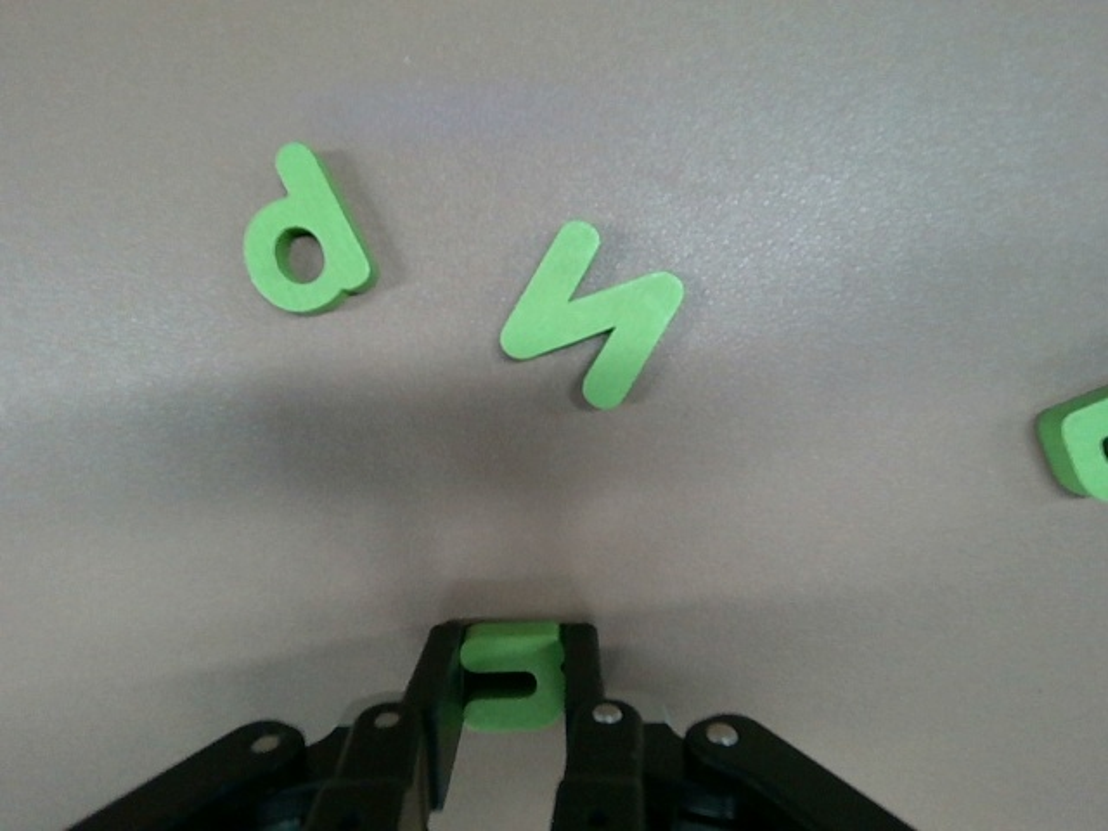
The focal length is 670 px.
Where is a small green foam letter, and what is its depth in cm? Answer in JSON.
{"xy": [314, 212], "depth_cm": 13.8}
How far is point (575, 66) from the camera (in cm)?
13.9
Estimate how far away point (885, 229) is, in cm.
14.0
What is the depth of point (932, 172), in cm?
13.9
